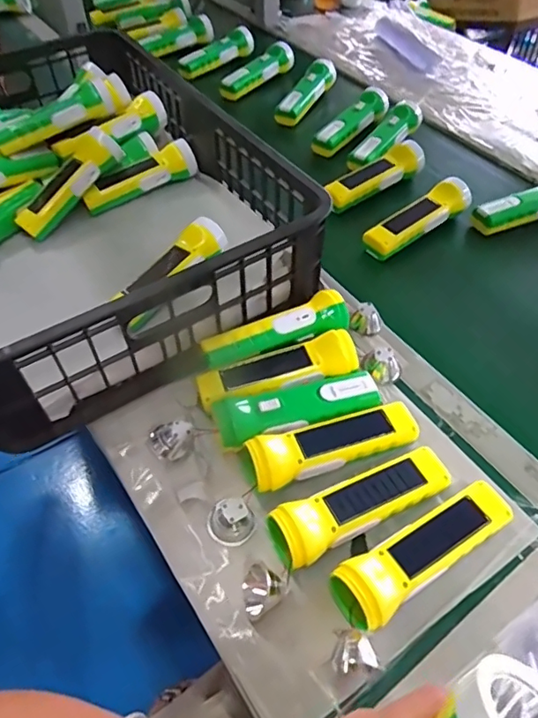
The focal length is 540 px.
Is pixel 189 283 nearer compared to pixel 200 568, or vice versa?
pixel 200 568

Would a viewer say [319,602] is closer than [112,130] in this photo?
Yes

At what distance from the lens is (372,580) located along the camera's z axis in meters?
0.42

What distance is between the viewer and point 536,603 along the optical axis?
43.7 cm

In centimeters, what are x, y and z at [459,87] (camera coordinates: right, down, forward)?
(39.3, -56.0, 111.2)

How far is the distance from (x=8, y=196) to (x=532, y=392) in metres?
0.80

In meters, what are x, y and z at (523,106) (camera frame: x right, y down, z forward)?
(0.495, -0.491, 1.047)

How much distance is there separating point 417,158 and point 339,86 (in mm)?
366

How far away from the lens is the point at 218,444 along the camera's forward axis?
51.5 cm

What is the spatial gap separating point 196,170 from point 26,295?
308 millimetres

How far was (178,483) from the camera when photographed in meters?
0.50

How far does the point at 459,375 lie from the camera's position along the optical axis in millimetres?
823

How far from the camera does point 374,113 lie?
3.136 feet

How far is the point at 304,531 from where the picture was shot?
44.7cm

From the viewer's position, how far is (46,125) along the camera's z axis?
29.45 inches

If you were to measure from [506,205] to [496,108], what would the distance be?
0.41 metres

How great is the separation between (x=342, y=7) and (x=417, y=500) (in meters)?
1.45

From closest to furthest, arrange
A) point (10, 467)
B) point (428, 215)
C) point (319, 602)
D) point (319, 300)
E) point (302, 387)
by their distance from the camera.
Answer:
point (319, 602) < point (302, 387) < point (319, 300) < point (428, 215) < point (10, 467)

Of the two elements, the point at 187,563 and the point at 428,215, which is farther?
the point at 428,215

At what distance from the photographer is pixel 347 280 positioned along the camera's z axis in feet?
2.47

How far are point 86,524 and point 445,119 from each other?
46.50 inches

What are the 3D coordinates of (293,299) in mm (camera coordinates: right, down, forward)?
(28, -69, 621)

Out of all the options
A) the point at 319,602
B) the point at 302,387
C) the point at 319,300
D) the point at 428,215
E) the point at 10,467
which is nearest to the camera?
the point at 319,602
